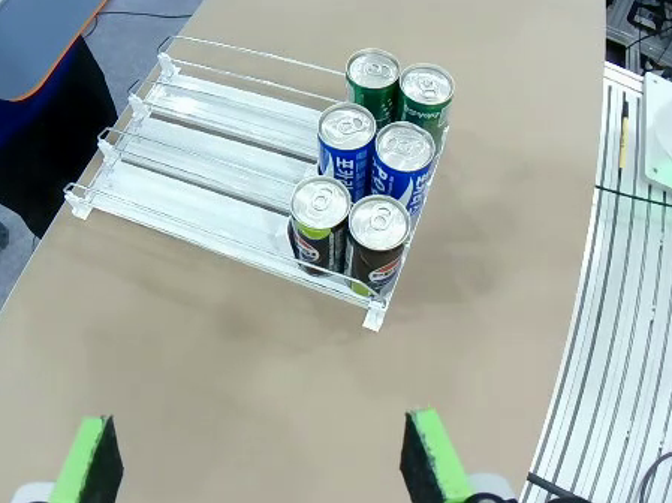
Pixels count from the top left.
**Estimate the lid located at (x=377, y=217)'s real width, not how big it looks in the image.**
50 mm

